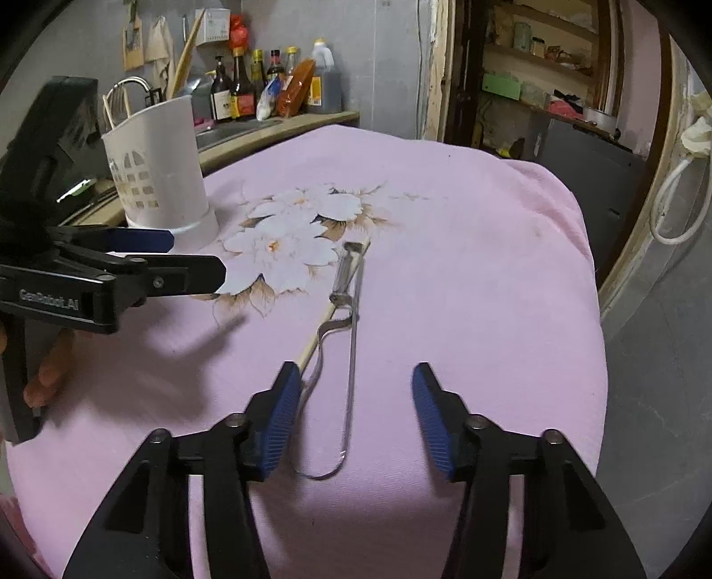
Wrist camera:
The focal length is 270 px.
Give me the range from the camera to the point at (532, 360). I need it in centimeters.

12.9 centimeters

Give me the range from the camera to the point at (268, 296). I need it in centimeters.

16.8 centimeters

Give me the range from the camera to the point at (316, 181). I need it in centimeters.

29.1 centimeters

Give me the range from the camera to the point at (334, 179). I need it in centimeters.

29.0 centimeters

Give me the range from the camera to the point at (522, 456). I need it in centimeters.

6.1 centimeters

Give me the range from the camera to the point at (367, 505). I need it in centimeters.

8.7 centimeters

